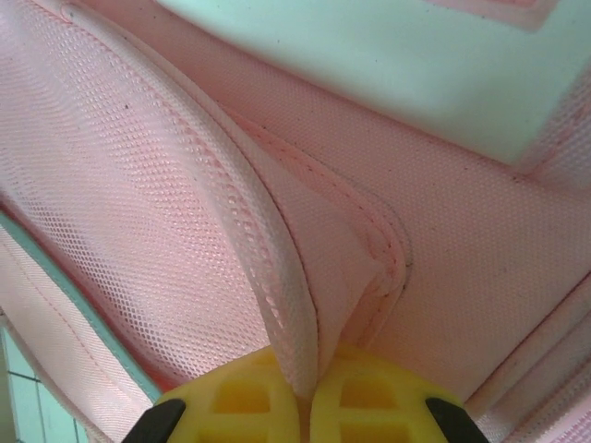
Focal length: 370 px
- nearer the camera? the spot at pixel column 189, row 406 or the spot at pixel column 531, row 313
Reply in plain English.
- The spot at pixel column 189, row 406 is the nearer one.
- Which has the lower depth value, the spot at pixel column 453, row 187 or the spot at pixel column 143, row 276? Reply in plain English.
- Going with the spot at pixel column 453, row 187.
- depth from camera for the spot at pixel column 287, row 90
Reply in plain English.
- It's about 10.4 cm away.
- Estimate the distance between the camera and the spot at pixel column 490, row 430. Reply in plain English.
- About 9.3 cm.
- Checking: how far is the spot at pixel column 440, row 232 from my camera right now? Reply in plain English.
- 8.6 cm or so.
